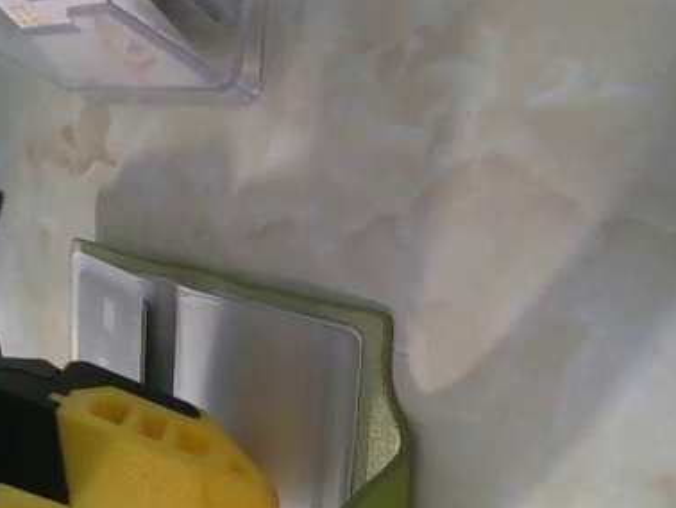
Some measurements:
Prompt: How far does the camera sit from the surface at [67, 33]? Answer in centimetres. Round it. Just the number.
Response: 23

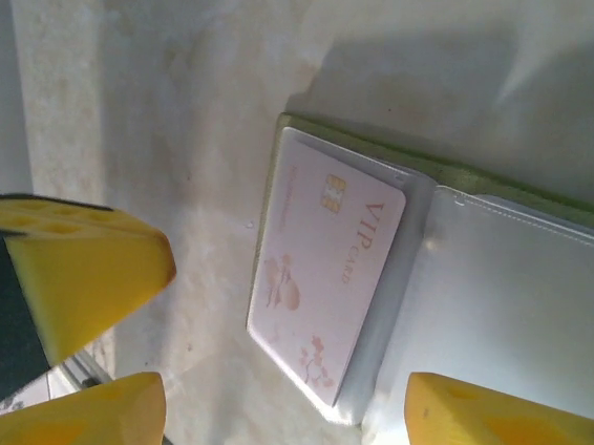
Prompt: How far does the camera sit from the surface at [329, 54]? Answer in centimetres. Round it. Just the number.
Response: 15

